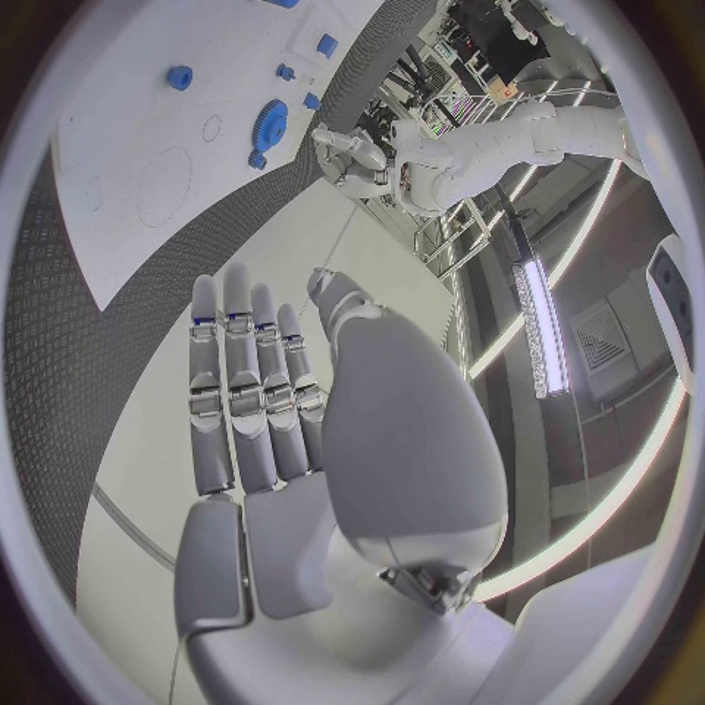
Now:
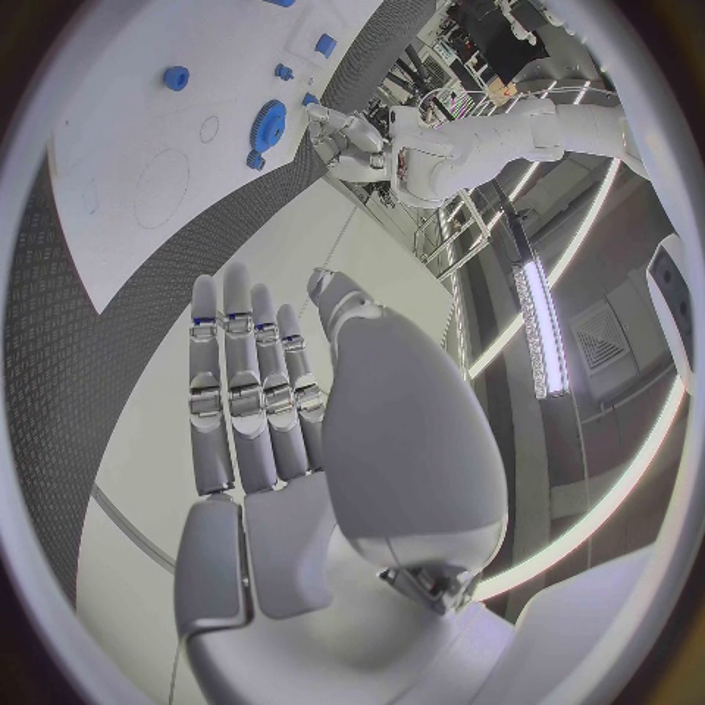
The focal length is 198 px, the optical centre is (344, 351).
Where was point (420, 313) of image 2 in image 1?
[421, 313]
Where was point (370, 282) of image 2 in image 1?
[370, 282]
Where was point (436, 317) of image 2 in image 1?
[437, 318]
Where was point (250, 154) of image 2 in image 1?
[252, 154]
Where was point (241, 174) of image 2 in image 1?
[243, 173]
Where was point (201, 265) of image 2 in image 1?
[203, 263]
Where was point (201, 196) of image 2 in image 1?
[204, 194]
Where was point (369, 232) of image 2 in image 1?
[369, 232]
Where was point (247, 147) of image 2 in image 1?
[249, 146]
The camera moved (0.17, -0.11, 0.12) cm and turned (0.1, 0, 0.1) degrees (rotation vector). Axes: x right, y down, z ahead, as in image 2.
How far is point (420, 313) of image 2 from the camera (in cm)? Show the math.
Same point in image 1: (421, 313)
Lens distortion: small
Without the rotation = (421, 313) rotated by (-0.1, 0, -0.1) degrees = (421, 313)
Disparity in x = 421 - 420 = 1 px, too small to triangulate
Depth ≈ 122.4 cm
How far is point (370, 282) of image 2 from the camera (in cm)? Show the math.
Same point in image 1: (370, 282)
Lens distortion: too large to triangulate
Depth ≈ 110.8 cm
